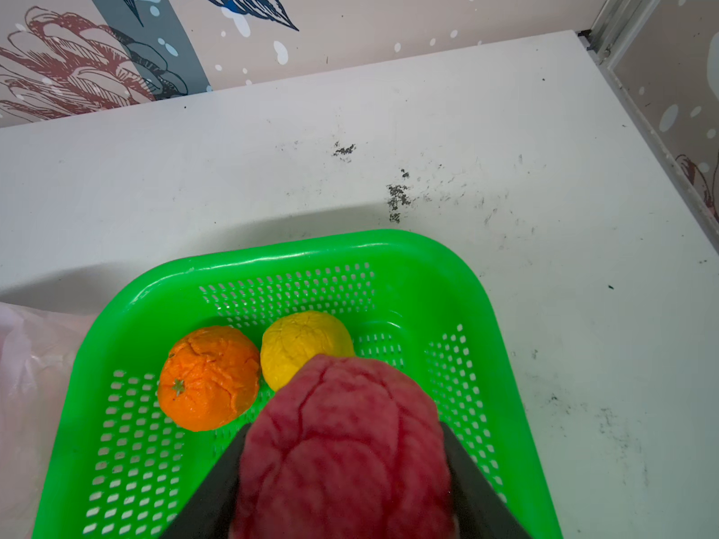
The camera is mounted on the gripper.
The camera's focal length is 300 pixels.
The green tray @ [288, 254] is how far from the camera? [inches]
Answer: 8.3
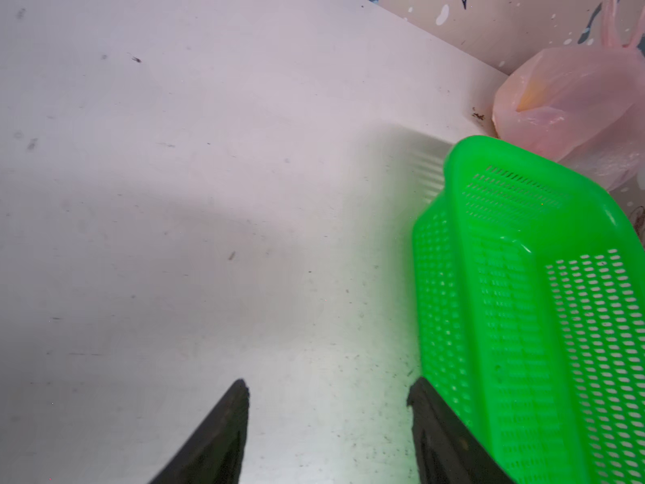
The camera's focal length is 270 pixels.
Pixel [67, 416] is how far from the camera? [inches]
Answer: 6.6
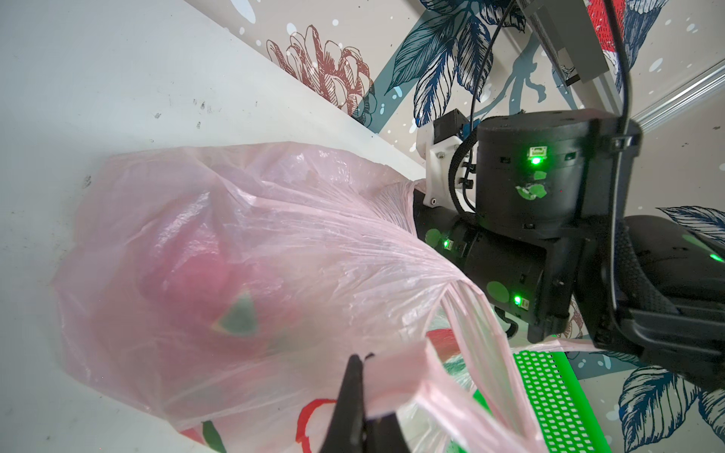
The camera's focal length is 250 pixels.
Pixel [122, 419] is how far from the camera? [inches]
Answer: 6.5
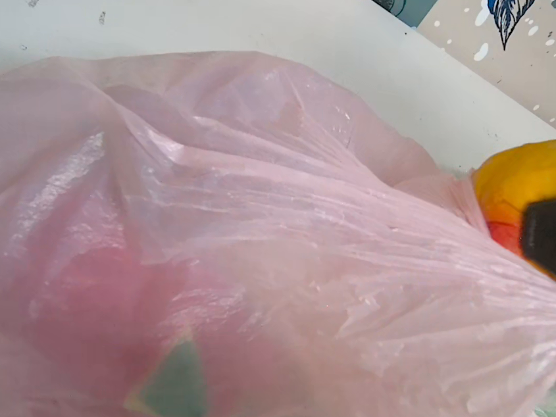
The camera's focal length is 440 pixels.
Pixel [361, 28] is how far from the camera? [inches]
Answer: 20.5
